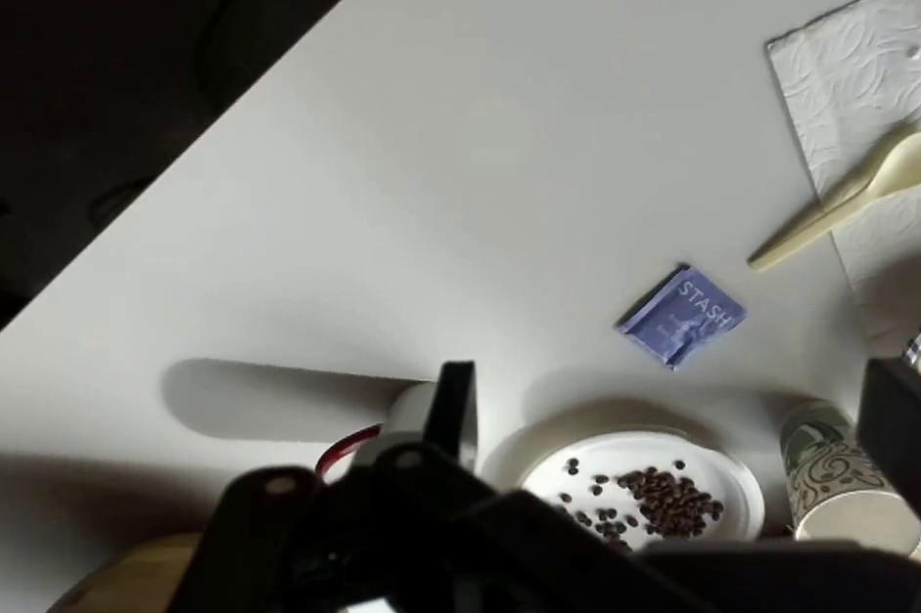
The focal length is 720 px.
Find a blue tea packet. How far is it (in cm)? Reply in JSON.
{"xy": [691, 312], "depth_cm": 53.8}
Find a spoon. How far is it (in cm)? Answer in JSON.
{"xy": [917, 157], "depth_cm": 46.2}
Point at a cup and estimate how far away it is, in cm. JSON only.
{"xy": [848, 507], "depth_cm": 49.4}
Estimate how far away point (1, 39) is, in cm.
147.7
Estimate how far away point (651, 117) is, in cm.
46.6
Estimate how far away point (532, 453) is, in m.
0.627
